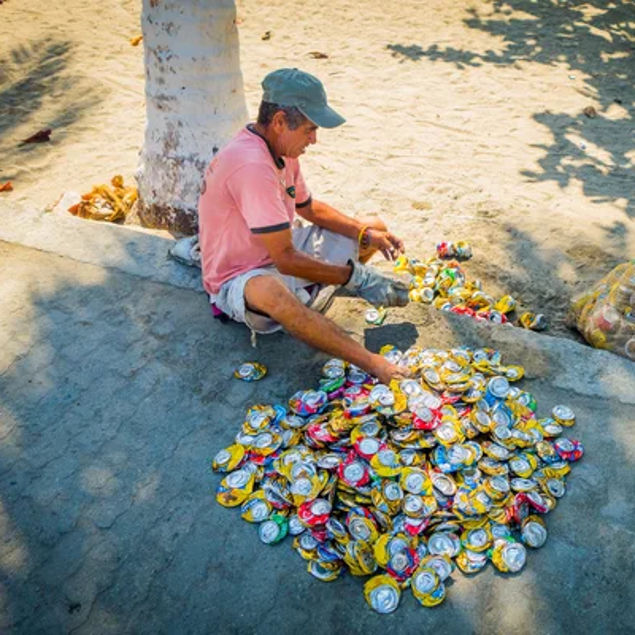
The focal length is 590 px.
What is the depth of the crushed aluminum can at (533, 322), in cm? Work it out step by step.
Endpoints: (518, 319), (548, 324)
True size ≈ 18.8 cm
Size in pixels = √((548 − 518)² + (324 − 319)²) = 30 px
Depth = focal length × true size / size in pixels = 590 × 18.8 / 30 = 369.7 cm
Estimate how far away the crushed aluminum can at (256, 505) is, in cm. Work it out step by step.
Endpoints: (241, 517), (268, 501)
True size ≈ 13.0 cm
Size in pixels = √((268 − 241)² + (517 − 501)²) = 31 px
Depth = focal length × true size / size in pixels = 590 × 13.0 / 31 = 247.4 cm
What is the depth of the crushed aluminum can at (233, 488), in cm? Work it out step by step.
Endpoints: (217, 488), (254, 488)
True size ≈ 15.6 cm
Size in pixels = 254 − 217 = 37 px
Depth = focal length × true size / size in pixels = 590 × 15.6 / 37 = 248.8 cm
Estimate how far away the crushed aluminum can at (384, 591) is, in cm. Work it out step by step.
Endpoints: (382, 574), (382, 614)
True size ≈ 14.8 cm
Size in pixels = 614 − 574 = 40 px
Depth = focal length × true size / size in pixels = 590 × 14.8 / 40 = 218.3 cm
